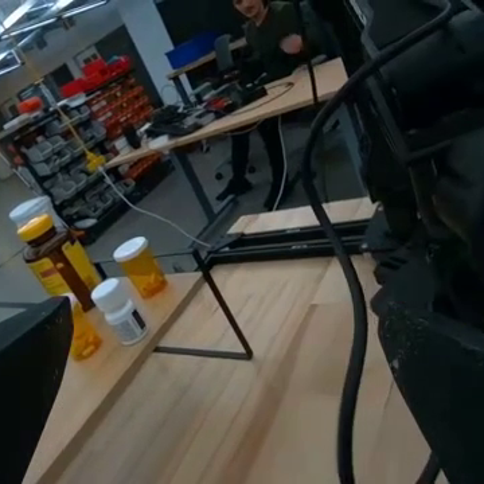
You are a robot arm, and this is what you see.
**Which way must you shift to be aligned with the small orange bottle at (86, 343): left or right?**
left

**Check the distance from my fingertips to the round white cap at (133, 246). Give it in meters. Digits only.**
0.436

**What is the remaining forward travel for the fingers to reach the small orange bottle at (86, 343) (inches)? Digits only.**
12.9

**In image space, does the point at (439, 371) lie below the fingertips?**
yes

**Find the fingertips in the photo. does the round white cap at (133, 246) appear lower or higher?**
higher

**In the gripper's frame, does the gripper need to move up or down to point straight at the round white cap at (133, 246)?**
down

